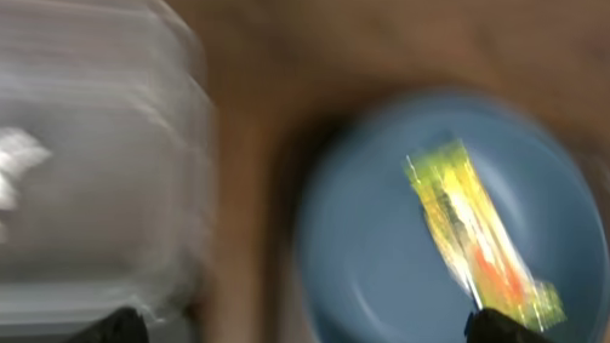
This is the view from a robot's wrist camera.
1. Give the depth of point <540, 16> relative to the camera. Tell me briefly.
From the lens, point <540, 16> is about 0.336 meters away.
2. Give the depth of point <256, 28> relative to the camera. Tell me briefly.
From the lens, point <256, 28> is about 0.286 meters away.
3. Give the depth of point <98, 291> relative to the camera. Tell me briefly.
From the lens, point <98, 291> is about 0.231 meters away.
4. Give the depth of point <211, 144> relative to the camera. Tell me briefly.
From the lens, point <211, 144> is about 0.265 meters away.
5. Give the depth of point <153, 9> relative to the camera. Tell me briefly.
From the lens, point <153, 9> is about 0.274 meters away.
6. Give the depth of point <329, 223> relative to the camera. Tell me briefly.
From the lens, point <329, 223> is about 0.248 meters away.
